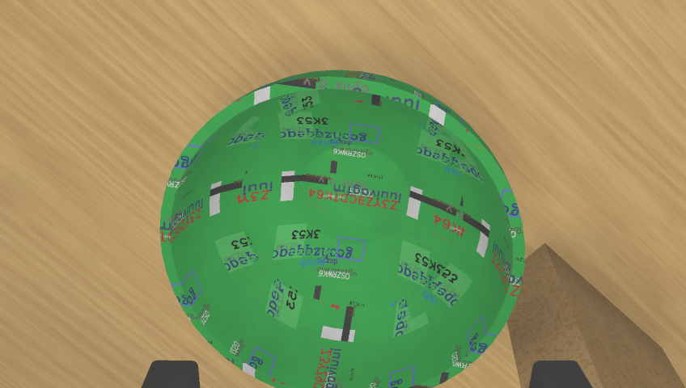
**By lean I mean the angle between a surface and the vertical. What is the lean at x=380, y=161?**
90°

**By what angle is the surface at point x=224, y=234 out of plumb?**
33°

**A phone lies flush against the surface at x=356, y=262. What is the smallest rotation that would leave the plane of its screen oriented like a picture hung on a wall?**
58°

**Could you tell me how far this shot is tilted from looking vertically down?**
24°

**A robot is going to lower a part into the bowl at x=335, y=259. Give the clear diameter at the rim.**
15 centimeters

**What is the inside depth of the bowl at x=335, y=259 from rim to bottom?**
7 centimeters

